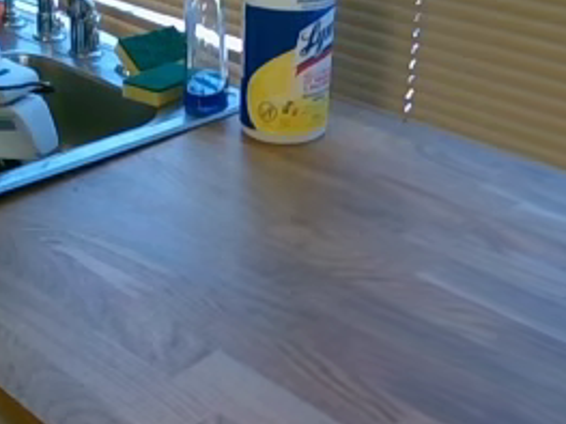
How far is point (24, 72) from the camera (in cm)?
102.8
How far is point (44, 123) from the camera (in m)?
1.027
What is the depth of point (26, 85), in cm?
101.2
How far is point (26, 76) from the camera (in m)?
1.019
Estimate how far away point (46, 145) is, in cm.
103.1
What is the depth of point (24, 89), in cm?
100.9
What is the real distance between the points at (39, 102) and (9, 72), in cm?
5.1
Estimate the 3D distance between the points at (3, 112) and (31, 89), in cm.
4.4
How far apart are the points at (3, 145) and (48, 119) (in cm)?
7.3
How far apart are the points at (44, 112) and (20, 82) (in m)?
0.045
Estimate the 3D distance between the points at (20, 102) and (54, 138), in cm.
6.1
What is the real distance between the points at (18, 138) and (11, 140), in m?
0.013
